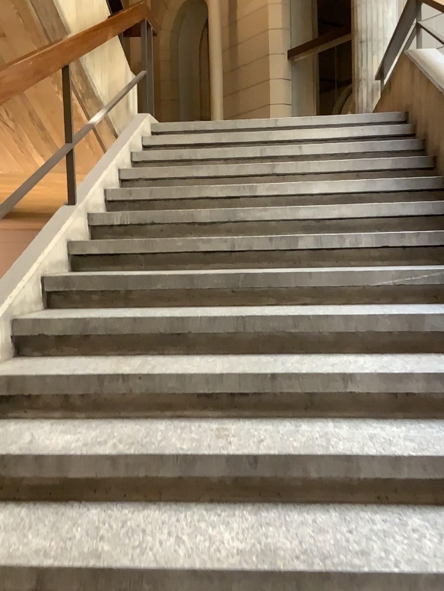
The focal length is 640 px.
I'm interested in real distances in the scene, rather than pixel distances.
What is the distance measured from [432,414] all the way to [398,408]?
0.34 ft

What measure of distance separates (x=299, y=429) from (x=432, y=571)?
58 cm

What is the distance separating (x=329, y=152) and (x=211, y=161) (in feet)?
2.49

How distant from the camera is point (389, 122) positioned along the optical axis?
4.52m

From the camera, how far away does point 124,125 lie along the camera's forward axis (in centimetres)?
456

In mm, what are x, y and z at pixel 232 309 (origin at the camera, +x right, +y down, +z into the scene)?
(44, 55, 2608)

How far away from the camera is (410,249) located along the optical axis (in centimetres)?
295

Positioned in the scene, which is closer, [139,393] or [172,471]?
[172,471]

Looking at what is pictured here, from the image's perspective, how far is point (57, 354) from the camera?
96.6 inches

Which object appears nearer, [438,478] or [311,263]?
[438,478]

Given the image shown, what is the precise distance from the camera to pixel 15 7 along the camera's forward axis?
3619 mm

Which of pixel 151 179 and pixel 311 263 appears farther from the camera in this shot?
pixel 151 179

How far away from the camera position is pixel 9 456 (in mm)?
1863

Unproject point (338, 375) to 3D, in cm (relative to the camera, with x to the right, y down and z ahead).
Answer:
(38, 26, 209)

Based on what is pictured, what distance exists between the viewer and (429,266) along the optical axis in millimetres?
2715

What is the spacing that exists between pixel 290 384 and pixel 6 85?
1583 millimetres

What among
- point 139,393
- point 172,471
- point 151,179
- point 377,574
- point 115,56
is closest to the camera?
point 377,574

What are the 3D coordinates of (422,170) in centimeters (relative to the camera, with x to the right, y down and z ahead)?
(121, -75, 380)

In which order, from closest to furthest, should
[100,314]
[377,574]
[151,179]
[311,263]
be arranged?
[377,574] → [100,314] → [311,263] → [151,179]

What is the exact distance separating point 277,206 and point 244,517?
6.80ft

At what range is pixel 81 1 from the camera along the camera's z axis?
149 inches

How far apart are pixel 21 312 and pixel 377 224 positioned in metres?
1.75

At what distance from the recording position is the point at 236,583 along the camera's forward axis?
1464 mm
